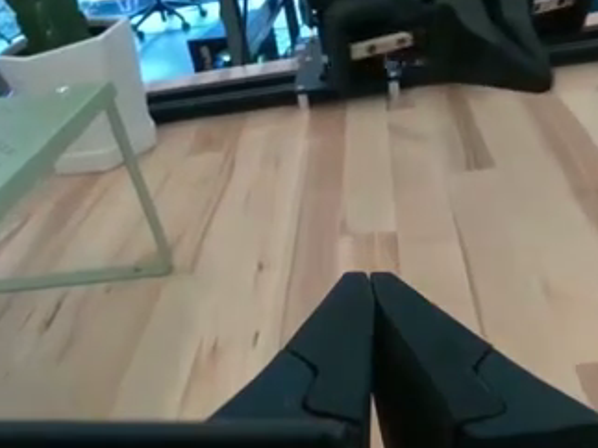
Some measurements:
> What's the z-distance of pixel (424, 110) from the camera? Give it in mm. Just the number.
662
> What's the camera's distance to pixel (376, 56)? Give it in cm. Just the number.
39.7
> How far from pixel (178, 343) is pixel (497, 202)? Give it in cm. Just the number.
26.9
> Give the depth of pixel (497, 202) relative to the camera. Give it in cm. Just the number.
47.9
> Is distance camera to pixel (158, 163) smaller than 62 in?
Yes
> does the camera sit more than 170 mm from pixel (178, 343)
Yes
